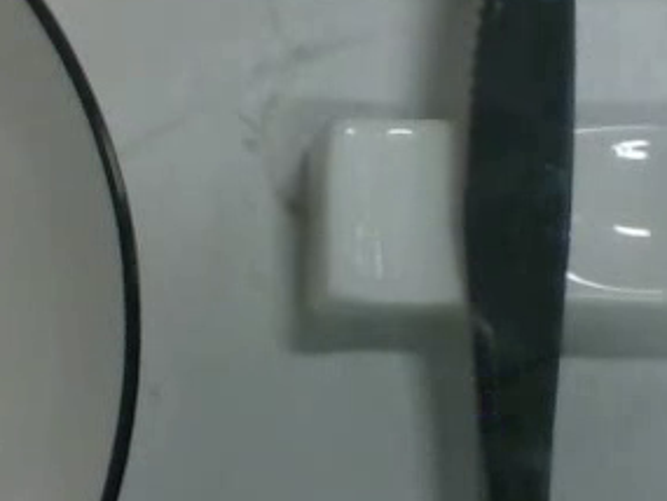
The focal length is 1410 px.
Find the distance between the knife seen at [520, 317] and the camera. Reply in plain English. From where the picture was taken, the knife seen at [520, 317] is about 222 millimeters away.
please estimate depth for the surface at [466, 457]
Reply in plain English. The camera sees the surface at [466, 457] at a depth of 230 millimeters.
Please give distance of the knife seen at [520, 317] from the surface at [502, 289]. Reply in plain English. A string stretched from the knife seen at [520, 317] to the surface at [502, 289] would measure 5 millimeters.
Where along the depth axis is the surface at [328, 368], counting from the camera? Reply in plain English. Relative to the camera, the surface at [328, 368] sits at a depth of 231 millimeters.
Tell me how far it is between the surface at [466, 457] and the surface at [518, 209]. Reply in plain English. Between the surface at [466, 457] and the surface at [518, 209], the distance is 41 millimeters.
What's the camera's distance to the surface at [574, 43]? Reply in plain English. The distance between the camera and the surface at [574, 43] comes out to 231 millimeters.
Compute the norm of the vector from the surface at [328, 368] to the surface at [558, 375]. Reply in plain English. The surface at [328, 368] and the surface at [558, 375] sit about 37 millimeters from each other.
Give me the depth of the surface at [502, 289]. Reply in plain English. In camera coordinates, the surface at [502, 289] has a depth of 222 millimeters.
